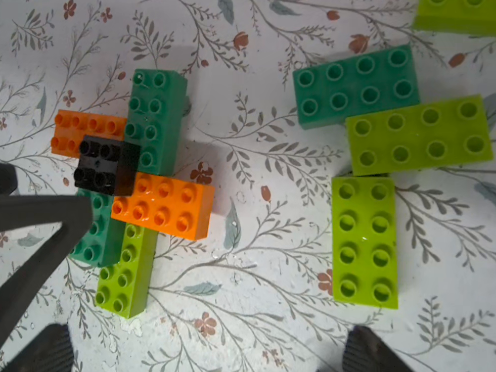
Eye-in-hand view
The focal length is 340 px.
Prompt: In screen terms, is the lime brick at [425, 136] up or down from the orange brick at [169, 205]?
Response: up

Prompt: Getting the lime brick at [425, 136] to the orange brick at [169, 205] means moving it which way on screen, right or left?
Response: left

Prompt: Is the lime brick at [425, 136] over 0.06 m wide? (yes/no)
Response: no

